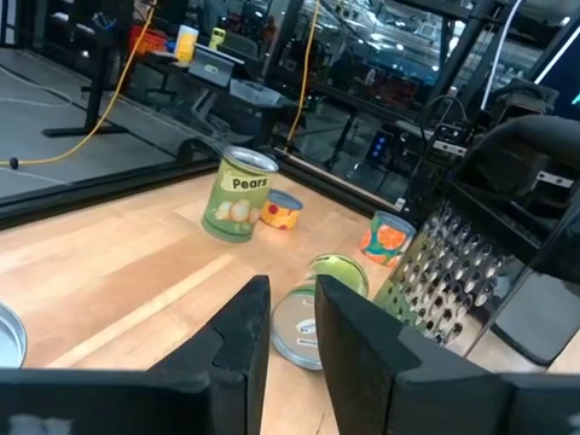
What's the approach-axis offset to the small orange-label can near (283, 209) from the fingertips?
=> 419 mm
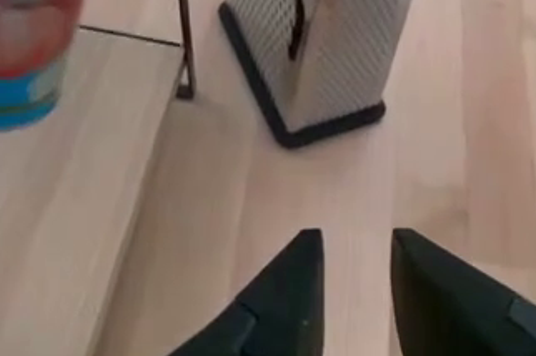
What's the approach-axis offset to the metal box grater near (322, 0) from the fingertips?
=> 161 mm
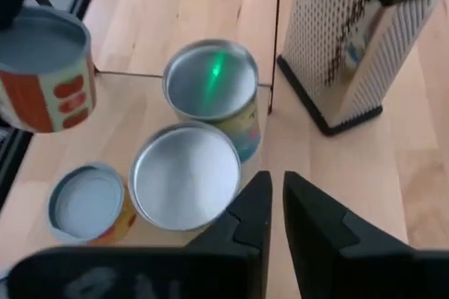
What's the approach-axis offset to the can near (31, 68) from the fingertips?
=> 73 mm
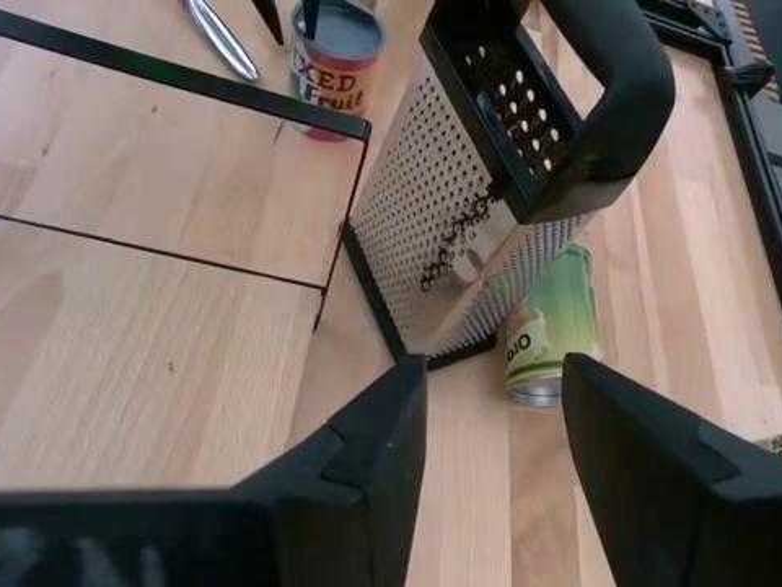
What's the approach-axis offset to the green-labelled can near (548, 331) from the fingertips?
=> 210 mm
